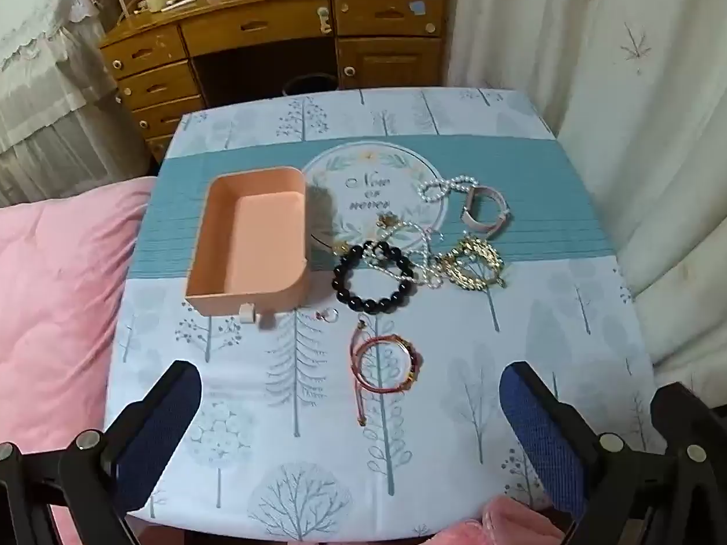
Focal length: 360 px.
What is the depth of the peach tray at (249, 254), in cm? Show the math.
Real span ≈ 13.0 cm
Edges: (196, 243), (305, 239)
Apparent span = √((305 − 196)² + (243 − 239)²) = 109 px
Depth = focal length × real span ÷ apparent span = 360 × 13.0 ÷ 109 = 42.9 cm
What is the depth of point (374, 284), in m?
0.391
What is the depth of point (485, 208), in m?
0.433
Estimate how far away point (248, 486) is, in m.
0.288
